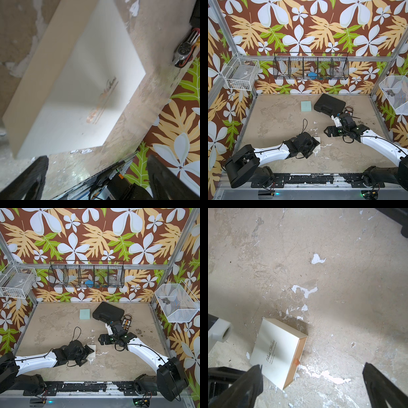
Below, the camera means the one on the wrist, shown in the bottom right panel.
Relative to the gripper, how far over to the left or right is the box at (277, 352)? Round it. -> Left: 6 centimeters
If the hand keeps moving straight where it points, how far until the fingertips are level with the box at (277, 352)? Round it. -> About 9 centimeters
